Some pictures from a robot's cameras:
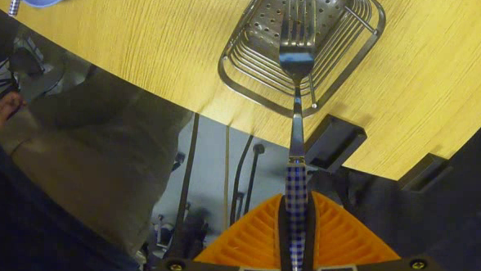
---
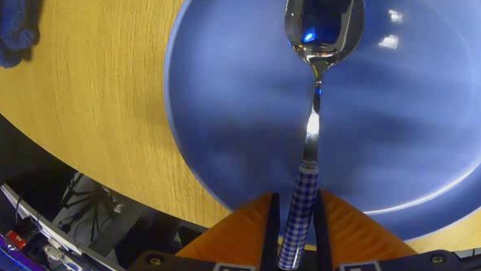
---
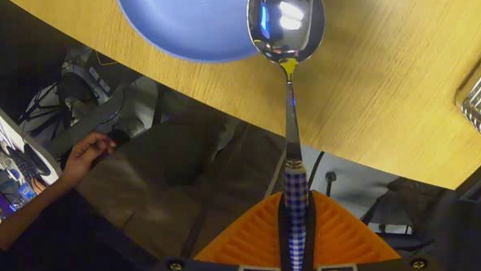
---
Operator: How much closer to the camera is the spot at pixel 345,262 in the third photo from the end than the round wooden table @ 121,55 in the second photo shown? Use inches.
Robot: 3.6 inches.
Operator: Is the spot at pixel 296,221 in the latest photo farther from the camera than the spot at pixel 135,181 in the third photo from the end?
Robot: No.
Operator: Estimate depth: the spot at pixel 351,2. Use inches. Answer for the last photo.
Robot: 7.2 inches.
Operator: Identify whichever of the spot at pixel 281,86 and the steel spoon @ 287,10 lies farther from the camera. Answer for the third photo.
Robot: The spot at pixel 281,86.
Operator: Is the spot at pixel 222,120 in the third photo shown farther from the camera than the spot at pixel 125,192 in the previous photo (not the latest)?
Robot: Yes.
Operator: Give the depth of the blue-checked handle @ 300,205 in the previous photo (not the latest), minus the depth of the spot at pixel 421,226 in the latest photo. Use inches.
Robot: -34.2 inches.
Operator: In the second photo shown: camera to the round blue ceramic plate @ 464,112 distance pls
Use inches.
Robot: 4.5 inches.
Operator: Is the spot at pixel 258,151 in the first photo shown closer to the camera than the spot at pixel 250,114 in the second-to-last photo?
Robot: No.
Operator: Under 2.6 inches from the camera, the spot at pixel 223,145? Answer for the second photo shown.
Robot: No.
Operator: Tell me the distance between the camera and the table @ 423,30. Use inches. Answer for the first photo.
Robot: 7.8 inches.
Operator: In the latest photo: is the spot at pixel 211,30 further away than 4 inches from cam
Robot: Yes.
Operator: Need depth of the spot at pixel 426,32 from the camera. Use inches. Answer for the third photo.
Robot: 6.9 inches.
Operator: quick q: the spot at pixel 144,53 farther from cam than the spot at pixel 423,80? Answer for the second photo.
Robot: Yes.
